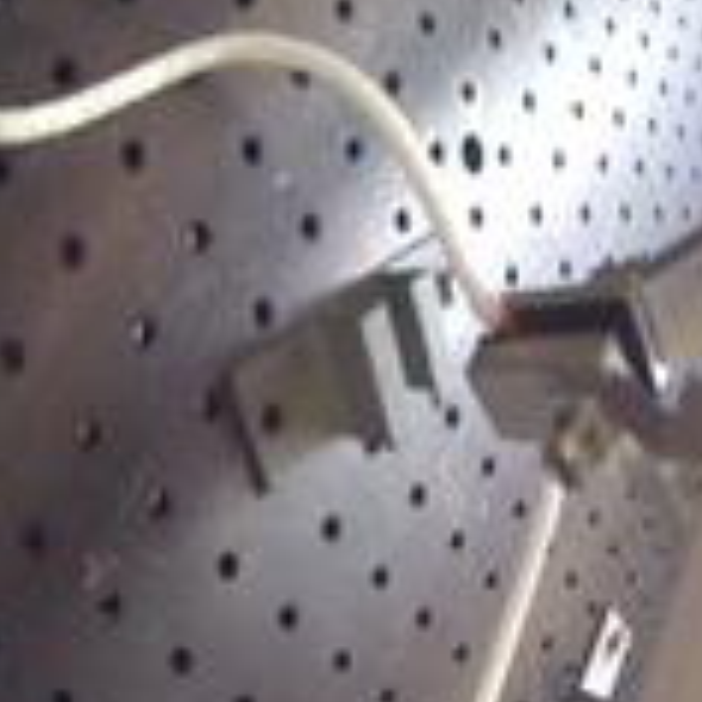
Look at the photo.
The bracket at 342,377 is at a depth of 0.180 m.
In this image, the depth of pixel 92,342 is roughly 0.148 m.
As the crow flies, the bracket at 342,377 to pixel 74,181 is 0.084 m.
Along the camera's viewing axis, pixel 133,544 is 0.155 m out.
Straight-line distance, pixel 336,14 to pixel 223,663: 0.151 m.
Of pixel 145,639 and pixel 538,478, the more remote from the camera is pixel 538,478.
